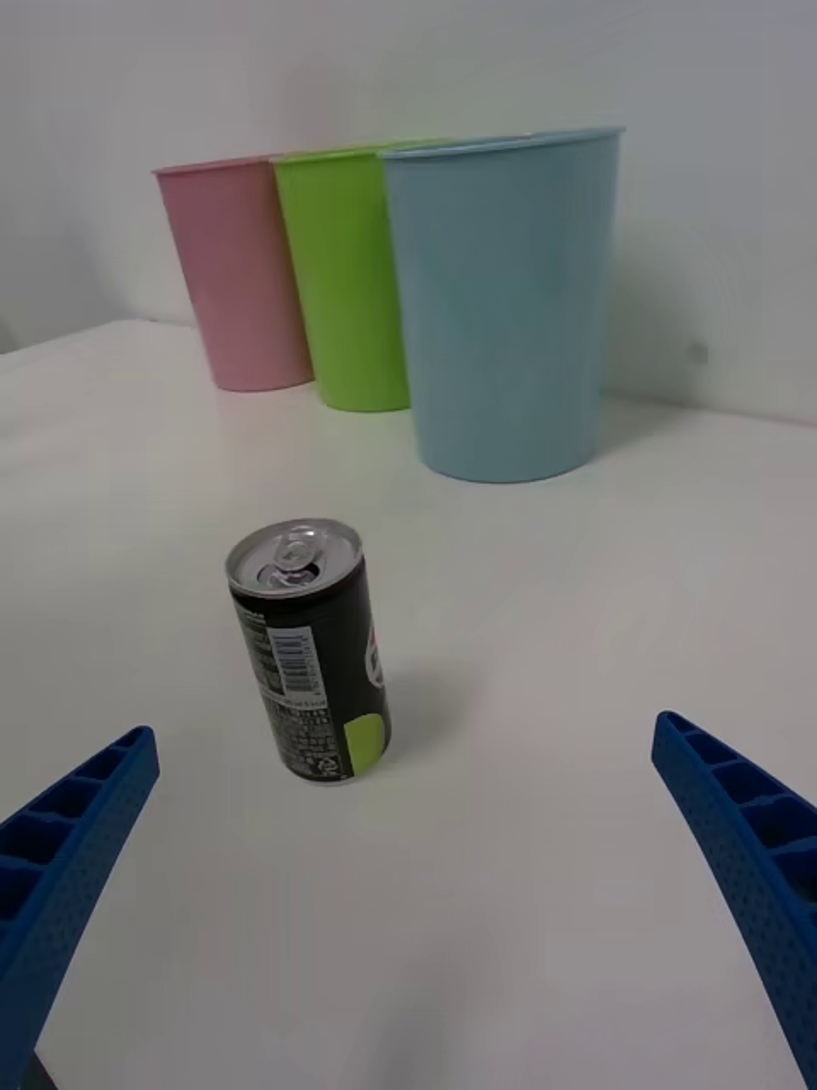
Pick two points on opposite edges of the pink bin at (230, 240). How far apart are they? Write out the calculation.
Real size ≈ 22.2 cm
Edge pixels: (213, 162), (258, 389)
Apparent size = √((258 - 213)² + (389 - 162)²) = 231 px
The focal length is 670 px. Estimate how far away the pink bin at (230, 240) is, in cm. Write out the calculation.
Depth = focal length × real size / apparent size = 670 × 22.2 / 231 = 64.4 cm
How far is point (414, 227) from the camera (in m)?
0.435
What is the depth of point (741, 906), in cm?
10.1
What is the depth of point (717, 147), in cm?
49.7
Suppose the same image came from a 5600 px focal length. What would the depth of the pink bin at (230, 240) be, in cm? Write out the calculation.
Depth = focal length × real size / apparent size = 5600 × 22.2 / 231 = 538.2 cm
